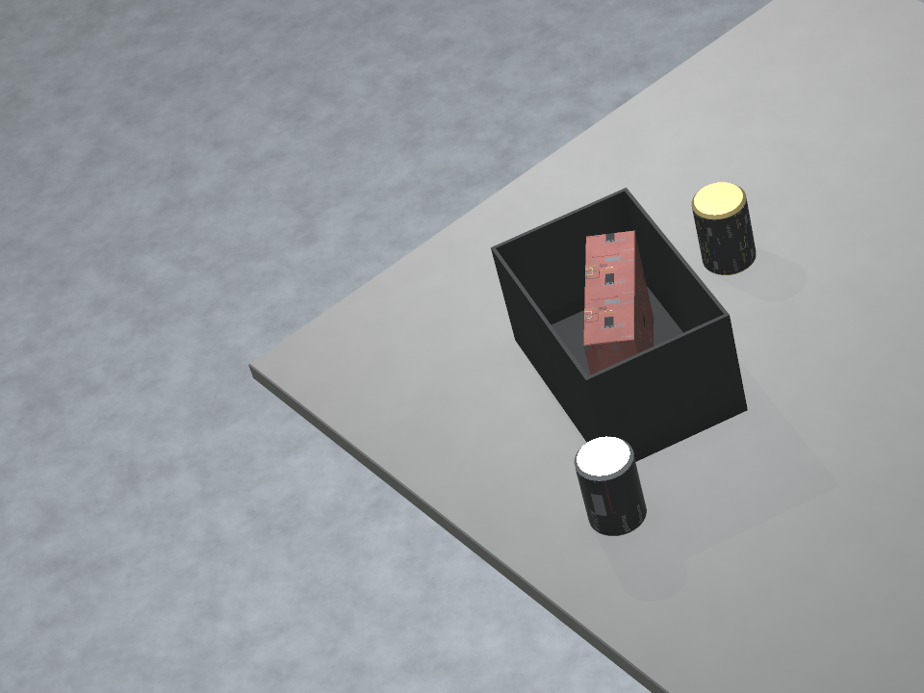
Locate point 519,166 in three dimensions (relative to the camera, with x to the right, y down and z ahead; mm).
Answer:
(111, -347, 5273)

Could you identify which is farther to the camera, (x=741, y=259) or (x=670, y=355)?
(x=741, y=259)

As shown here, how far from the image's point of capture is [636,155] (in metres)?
3.920

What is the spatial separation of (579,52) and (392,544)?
1.327 m

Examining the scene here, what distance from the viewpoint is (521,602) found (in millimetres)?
4462

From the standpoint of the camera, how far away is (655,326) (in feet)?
11.972

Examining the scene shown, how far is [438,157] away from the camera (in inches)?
210.44

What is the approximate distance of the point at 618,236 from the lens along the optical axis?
3.550m

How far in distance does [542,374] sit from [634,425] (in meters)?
0.215

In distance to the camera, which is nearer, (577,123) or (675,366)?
(675,366)

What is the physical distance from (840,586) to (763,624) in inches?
4.13

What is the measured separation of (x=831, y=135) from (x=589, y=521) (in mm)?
783

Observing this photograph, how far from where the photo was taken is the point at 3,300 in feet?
17.391

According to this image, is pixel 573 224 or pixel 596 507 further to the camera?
pixel 573 224

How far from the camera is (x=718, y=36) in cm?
544.1

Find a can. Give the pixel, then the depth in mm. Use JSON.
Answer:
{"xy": [610, 486], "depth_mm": 3328}

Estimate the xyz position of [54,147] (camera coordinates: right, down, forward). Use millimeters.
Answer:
(-841, -410, 5628)

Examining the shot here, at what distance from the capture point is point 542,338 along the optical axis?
11.508 ft
